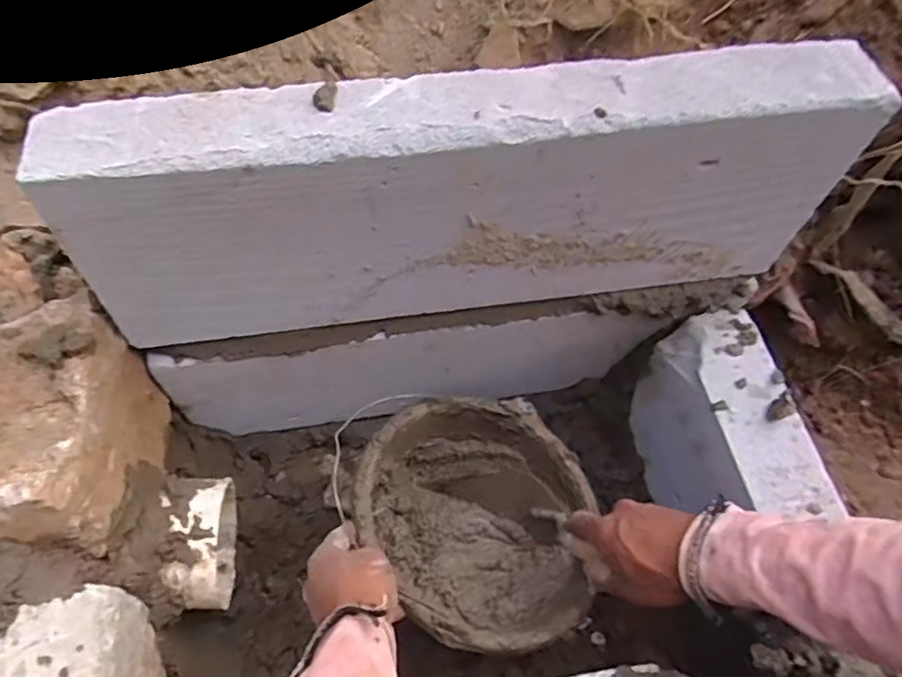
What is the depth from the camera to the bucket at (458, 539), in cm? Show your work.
Edge pixels: (473, 397), (473, 653)
Physical span parallel to the image plane ≈ 24.9 cm
Apparent span = 653 − 397 = 256 px
Focal length ≈ 620 px
Depth = focal length × physical span / apparent span = 620 × 24.9 / 256 = 60.3 cm
